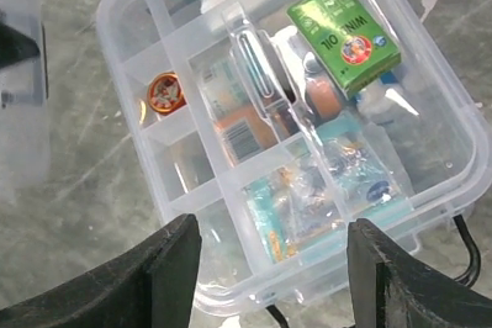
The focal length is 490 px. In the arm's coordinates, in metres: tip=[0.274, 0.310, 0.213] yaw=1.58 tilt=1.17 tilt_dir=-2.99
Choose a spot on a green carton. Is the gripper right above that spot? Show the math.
Green carton: pixel (358, 51)
Spot straight below the gripper: (338, 247)
Offset right in the image: about 0.012 m
Offset up in the image: about 0.095 m
Image right, in the arm's axes = (cos(yaw), sin(yaw)) = (cos(1.58), sin(1.58)) = (-0.009, 1.000)
Image up, in the arm's axes = (-sin(yaw), cos(yaw)) = (-1.000, -0.009)
Move = offset right * image right + offset up * image up = 0.012 * (-0.009, 1.000) + 0.095 * (-1.000, -0.009) = (-0.095, 0.011) m
Target = tip + move = (0.274, 0.310) + (-0.095, 0.011) = (0.179, 0.321) m
Length of the move = sqrt((-0.095)^2 + 0.011^2) = 0.096 m
Lined up (within 0.02 m)? 0.096 >= 0.02, so no
